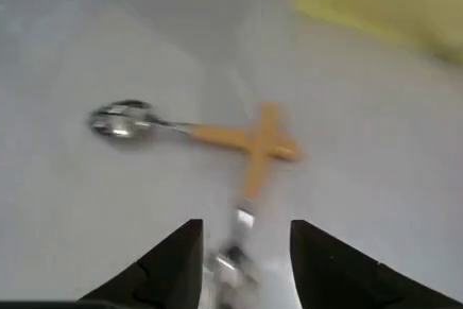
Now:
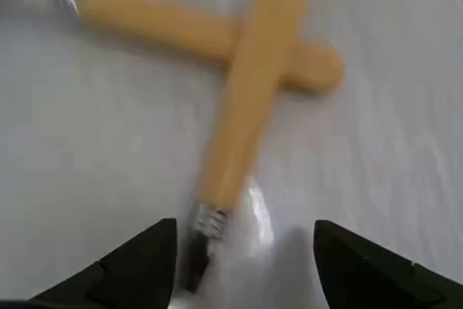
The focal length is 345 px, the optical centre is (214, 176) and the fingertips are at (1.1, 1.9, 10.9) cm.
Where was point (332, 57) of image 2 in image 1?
[297, 143]
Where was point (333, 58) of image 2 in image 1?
[298, 147]
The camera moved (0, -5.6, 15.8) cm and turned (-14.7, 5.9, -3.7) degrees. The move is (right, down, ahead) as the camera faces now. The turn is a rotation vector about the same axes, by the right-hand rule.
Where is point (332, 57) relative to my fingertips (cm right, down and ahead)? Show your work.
In image 1: (297, 143)
Lens distortion: small
Corrected for the turn = (297, 143) rotated by (14.7, -5.9, 3.7) degrees = (269, 56)
Shift in x = 269 - 332 = -63 px
Pixels from centre = 269 - 214 = 55 px
Depth = (focal length × move right - pixels from centre × move ahead) / shift = (345 × 0 - 55 × 15.8) / (-63) = (0 - 869) / (-63) = -869 / (-63) = 13.8 cm
Right of the camera = (x - centre x) × depth / focal length = (332 - 214) × 13.8 / 345 = 4.7 cm
Down from the camera = (y - centre y) × depth / focal length = (57 - 176) × 13.8 / 345 = -4.8 cm
Offset = (right, down, depth) - fingertips = (4.7, -4.8, 13.8) - (1.1, 1.9, 10.9) = (3.6, -6.7, 2.9) cm
Between the fingers? no
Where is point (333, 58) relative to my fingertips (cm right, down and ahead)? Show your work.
In image 1: (298, 147)
Lens distortion: small
Corrected for the turn = (298, 147) rotated by (14.7, -5.9, 3.7) degrees = (269, 60)
Shift in x = 269 - 333 = -64 px
Pixels from centre = 269 - 214 = 55 px
Depth = (focal length × move right - pixels from centre × move ahead) / shift = (345 × 0 - 55 × 15.8) / (-64) = (0 - 869) / (-64) = -869 / (-64) = 13.6 cm
Right of the camera = (x - centre x) × depth / focal length = (333 - 214) × 13.6 / 345 = 4.7 cm
Down from the camera = (y - centre y) × depth / focal length = (58 - 176) × 13.6 / 345 = -4.7 cm
Offset = (right, down, depth) - fingertips = (4.7, -4.7, 13.6) - (1.1, 1.9, 10.9) = (3.6, -6.6, 2.7) cm
Between the fingers? no
